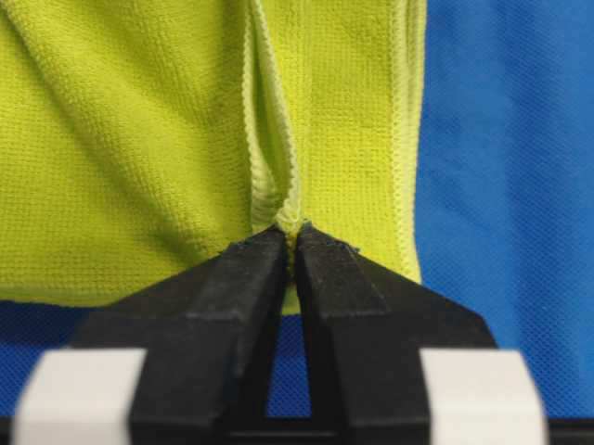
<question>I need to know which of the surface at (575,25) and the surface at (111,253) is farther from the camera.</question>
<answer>surface at (575,25)</answer>
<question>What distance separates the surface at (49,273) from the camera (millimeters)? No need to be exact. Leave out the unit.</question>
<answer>148</answer>
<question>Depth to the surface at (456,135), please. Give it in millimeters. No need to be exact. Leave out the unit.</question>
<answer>172</answer>
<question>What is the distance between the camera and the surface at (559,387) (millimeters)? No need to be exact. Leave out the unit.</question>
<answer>160</answer>
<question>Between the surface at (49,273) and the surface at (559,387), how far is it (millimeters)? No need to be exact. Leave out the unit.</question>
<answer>139</answer>
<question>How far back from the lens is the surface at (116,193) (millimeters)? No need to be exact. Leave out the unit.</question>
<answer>156</answer>
